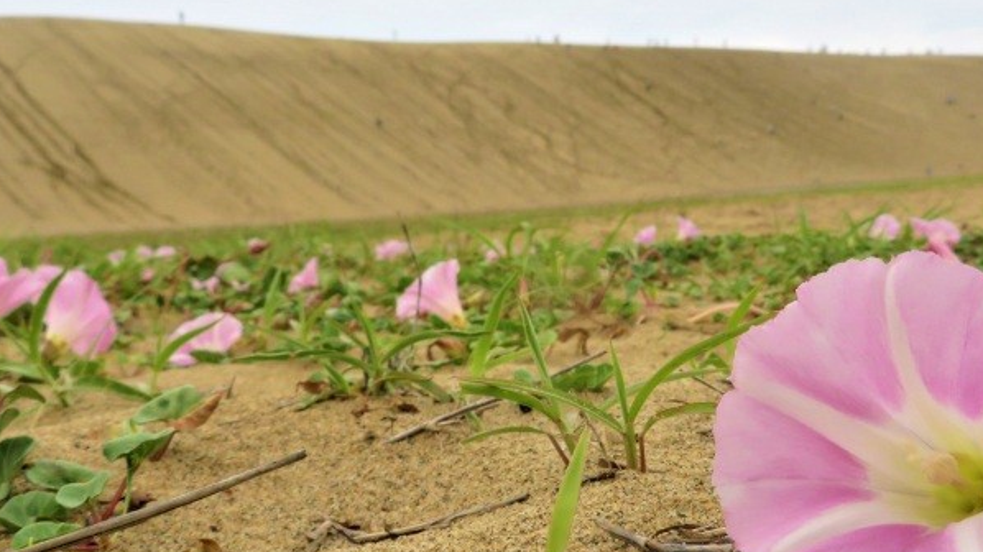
depth reading for the pink morning glory flower located at (904,442) (cm):
16.3
Euclidean the small stick on sand located at (406,531)–the pink morning glory flower located at (904,442) (cm):
10.8
far object the small stick on sand located at (406,531) vs the green leaf located at (561,536):
small stick on sand
